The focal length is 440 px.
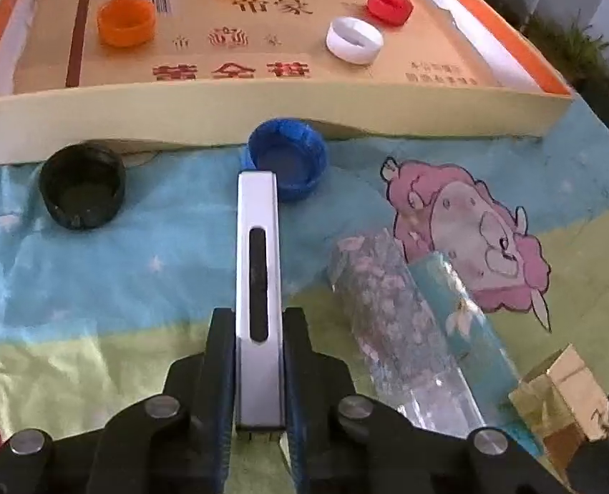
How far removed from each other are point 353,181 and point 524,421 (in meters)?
0.11

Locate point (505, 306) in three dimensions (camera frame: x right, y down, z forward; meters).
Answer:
(0.080, 0.025, 0.160)

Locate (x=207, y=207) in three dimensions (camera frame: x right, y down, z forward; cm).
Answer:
(-3.4, -1.4, 15.0)

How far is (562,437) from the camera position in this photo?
0.10 m

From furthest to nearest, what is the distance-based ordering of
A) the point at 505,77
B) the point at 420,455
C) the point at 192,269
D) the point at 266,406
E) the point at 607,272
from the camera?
1. the point at 505,77
2. the point at 607,272
3. the point at 192,269
4. the point at 266,406
5. the point at 420,455

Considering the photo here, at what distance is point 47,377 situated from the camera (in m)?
0.11

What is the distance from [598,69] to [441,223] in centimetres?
136.9

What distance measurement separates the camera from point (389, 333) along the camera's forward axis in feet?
0.40

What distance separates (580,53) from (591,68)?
0.06 meters

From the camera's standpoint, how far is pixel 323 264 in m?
0.15

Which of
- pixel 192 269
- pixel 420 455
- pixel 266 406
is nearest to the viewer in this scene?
pixel 420 455

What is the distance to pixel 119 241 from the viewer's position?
0.444ft

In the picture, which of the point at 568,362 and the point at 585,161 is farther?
the point at 585,161

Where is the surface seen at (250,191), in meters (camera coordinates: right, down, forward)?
(-0.016, -0.017, 0.131)

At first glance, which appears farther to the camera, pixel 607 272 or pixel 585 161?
pixel 585 161

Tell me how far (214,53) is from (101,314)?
0.14 metres

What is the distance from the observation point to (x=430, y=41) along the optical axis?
259 millimetres

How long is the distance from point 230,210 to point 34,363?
8.4 centimetres

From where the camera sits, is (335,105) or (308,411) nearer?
(308,411)

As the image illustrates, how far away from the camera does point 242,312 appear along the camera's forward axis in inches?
4.44

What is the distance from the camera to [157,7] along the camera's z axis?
0.21m

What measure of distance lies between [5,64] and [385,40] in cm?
21.1

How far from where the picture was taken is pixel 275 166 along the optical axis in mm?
162
